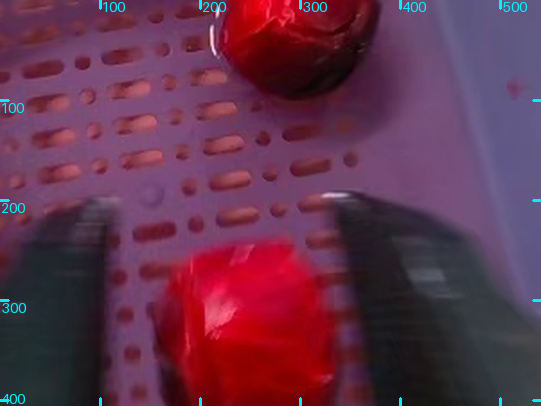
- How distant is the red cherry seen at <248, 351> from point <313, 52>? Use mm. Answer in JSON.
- {"estimate_mm": 81}
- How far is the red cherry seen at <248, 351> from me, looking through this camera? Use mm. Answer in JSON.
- {"estimate_mm": 73}
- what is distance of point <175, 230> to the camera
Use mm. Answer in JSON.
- {"estimate_mm": 149}
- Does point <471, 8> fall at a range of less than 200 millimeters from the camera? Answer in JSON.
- {"estimate": true}
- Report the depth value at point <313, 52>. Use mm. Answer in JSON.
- {"estimate_mm": 140}
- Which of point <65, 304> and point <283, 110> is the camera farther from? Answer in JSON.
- {"estimate": "point <283, 110>"}
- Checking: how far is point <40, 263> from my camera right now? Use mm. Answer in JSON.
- {"estimate_mm": 77}
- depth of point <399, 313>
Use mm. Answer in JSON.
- {"estimate_mm": 78}
